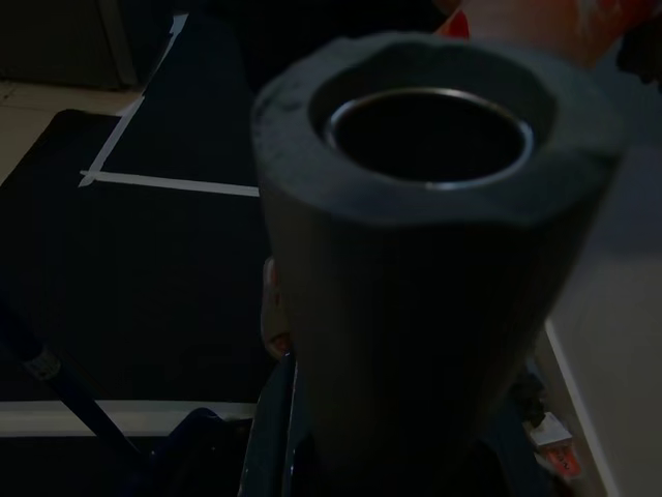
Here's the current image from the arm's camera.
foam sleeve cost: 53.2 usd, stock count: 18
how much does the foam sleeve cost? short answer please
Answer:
53.2 usd
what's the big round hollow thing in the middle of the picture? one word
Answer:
tube
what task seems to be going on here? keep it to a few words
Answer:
unclear, maybe handling a tube
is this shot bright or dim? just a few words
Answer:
very dim and dark
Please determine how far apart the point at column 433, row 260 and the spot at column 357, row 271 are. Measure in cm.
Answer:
0.8
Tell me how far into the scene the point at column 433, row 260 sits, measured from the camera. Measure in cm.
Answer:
4.1
